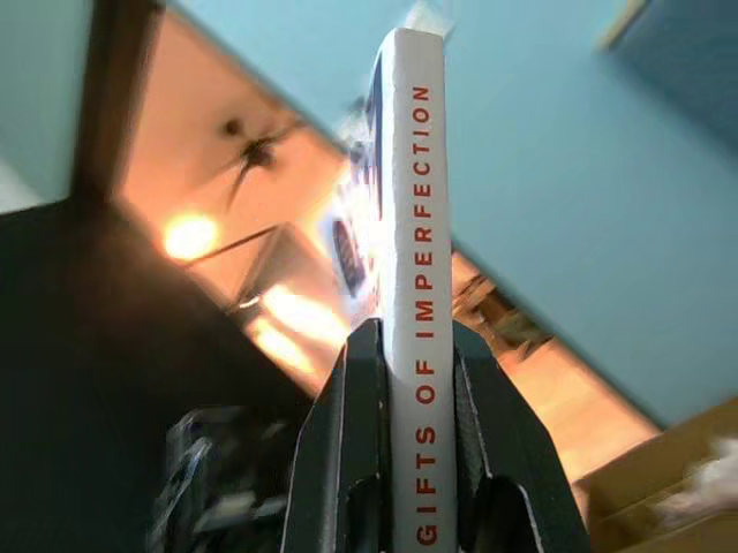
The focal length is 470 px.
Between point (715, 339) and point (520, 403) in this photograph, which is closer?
point (520, 403)

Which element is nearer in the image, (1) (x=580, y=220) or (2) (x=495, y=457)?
(2) (x=495, y=457)

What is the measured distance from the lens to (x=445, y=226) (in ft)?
0.292

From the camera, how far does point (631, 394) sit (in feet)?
3.007

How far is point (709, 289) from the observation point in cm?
79.9

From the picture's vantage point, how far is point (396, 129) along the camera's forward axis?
0.094 metres

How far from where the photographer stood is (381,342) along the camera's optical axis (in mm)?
89

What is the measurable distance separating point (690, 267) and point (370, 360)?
0.912 metres

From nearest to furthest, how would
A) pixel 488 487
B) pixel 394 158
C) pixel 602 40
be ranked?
pixel 488 487
pixel 394 158
pixel 602 40

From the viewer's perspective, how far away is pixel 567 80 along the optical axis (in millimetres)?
821

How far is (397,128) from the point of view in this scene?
94mm

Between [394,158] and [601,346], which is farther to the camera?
[601,346]

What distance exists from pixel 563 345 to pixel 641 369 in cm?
14.5

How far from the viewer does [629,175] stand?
0.819m

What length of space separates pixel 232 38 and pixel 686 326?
3.461ft

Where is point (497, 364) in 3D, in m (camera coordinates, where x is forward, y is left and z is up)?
(0.084, -0.023, -0.017)

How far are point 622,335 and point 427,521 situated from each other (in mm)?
942

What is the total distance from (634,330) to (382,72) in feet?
3.041

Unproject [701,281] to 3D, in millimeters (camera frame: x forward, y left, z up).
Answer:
(802, -572, -22)

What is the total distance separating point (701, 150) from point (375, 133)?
887mm

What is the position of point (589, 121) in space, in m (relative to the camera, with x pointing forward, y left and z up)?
(0.824, -0.390, 0.260)

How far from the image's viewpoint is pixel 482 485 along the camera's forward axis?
0.063 meters

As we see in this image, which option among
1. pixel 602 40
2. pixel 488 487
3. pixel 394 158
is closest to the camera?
pixel 488 487
